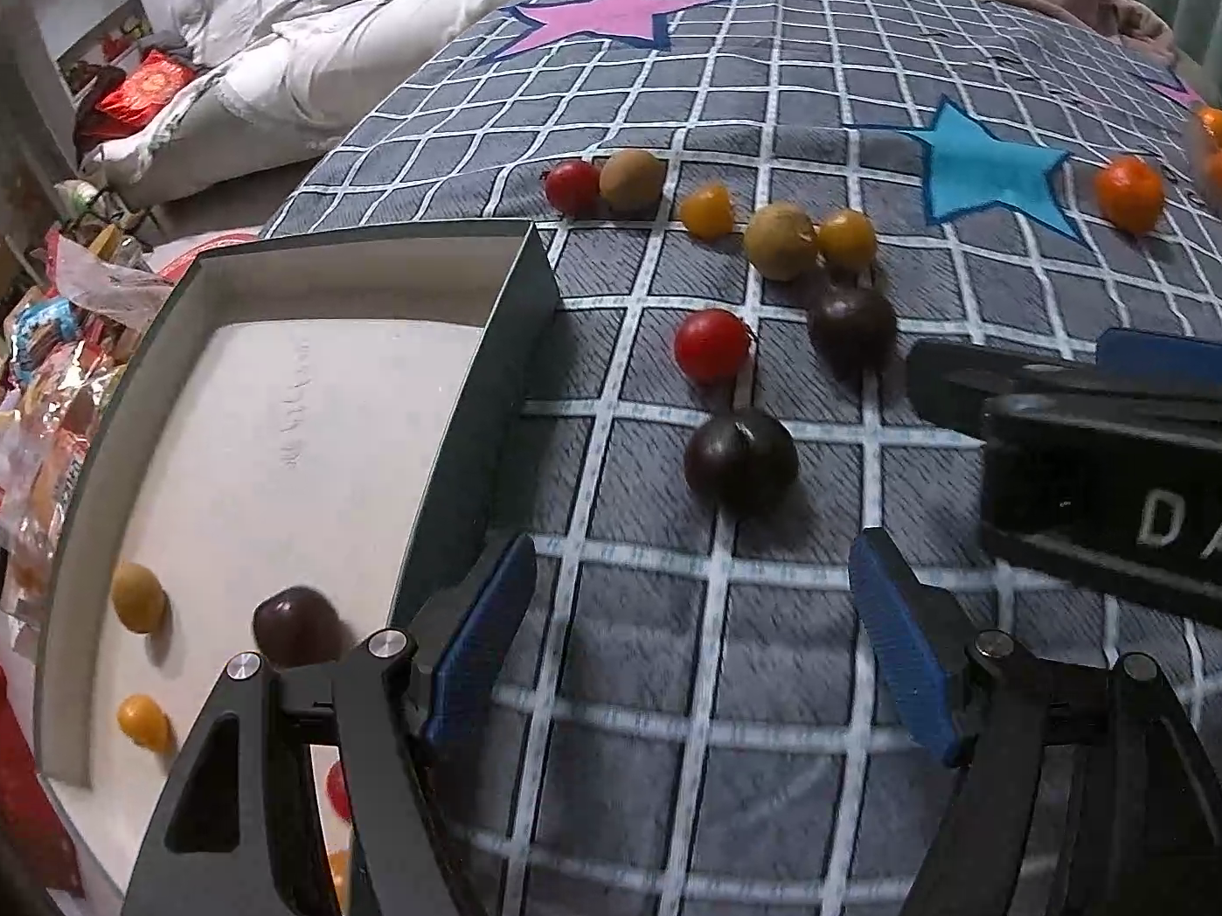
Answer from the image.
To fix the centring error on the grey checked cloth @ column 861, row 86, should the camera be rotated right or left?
right
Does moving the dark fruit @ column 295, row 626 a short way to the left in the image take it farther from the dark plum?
yes
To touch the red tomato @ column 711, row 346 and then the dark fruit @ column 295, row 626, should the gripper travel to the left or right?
left
